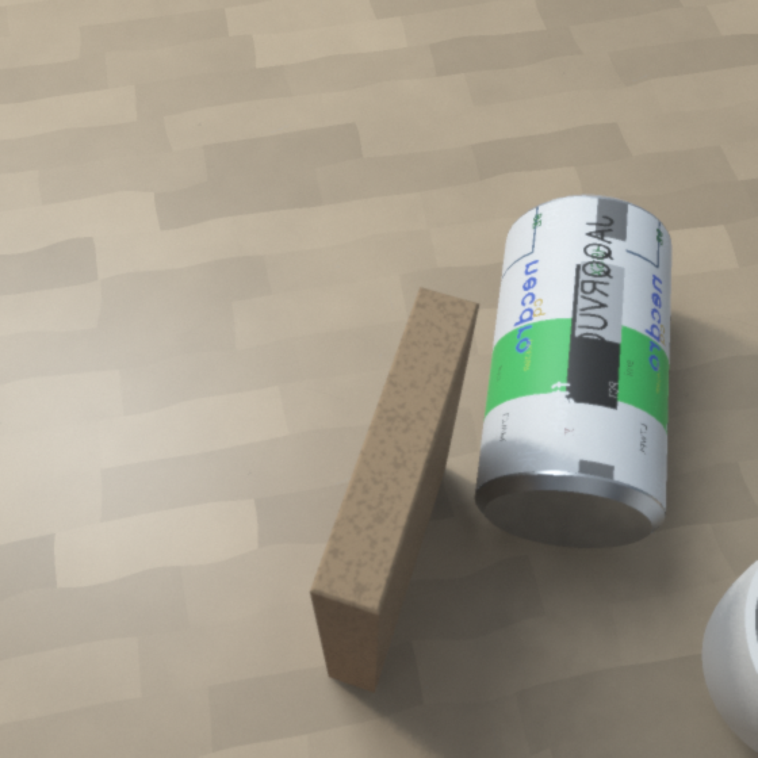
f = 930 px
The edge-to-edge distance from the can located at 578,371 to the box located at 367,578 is 1.1 cm.
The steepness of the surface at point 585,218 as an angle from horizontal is 11°.
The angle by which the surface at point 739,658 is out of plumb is 1°.
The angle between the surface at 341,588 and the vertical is 90°.
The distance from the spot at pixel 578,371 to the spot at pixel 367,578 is 12.8 cm.
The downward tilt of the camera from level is 63°.
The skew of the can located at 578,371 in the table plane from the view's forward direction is 8°.
